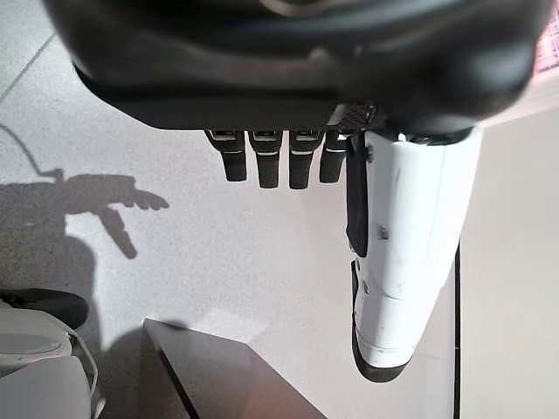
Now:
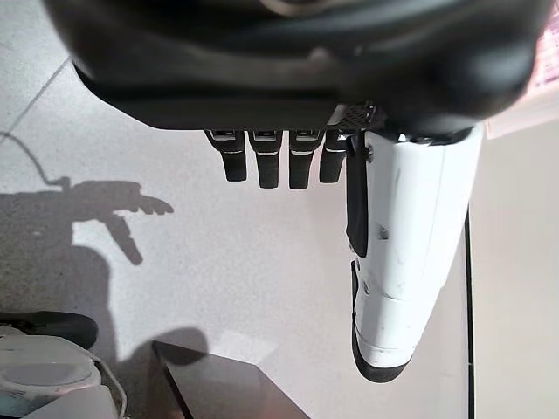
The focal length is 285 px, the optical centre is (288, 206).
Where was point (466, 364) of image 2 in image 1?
[453, 347]
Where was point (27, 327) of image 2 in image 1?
[17, 302]
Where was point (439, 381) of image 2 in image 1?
[426, 361]
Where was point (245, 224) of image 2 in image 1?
[237, 207]
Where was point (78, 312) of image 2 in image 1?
[68, 291]
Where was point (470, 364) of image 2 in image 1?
[457, 348]
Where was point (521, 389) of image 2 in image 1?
[504, 370]
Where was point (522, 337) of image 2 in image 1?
[508, 320]
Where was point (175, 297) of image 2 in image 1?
[167, 277]
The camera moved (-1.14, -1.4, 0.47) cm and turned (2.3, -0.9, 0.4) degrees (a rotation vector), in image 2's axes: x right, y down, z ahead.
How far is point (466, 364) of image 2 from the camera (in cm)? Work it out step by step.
In image 1: (453, 347)
Lens distortion: small
Without the rotation = (453, 347) rotated by (-2.3, 0.9, -0.4) degrees = (464, 362)
Shift in x = 464 − 466 = -2 px, too small to triangulate
Estimated depth ≈ 149.6 cm
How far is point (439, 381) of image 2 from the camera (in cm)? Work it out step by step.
In image 1: (426, 361)
Lens distortion: small
Without the rotation = (426, 361) rotated by (-2.3, 0.9, -0.4) degrees = (436, 376)
Shift in y = 376 − 381 = -5 px, too small to triangulate
Estimated depth ≈ 128.1 cm
